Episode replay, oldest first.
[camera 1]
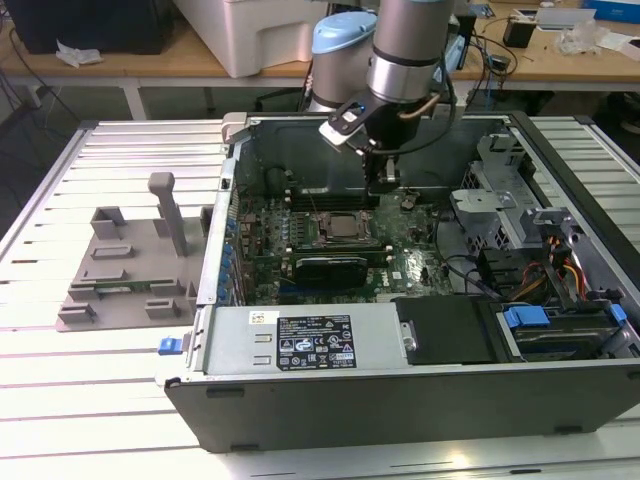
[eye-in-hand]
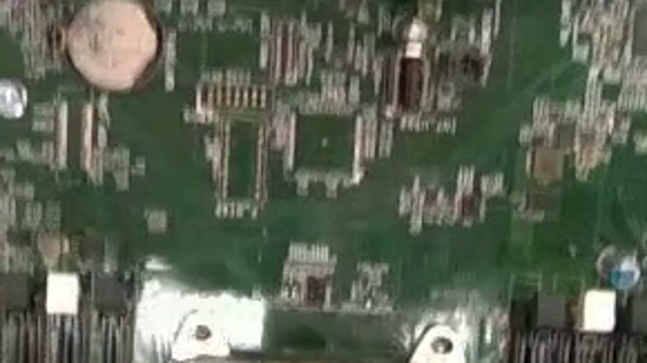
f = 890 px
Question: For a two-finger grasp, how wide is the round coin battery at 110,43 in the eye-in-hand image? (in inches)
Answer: 0.8 in.

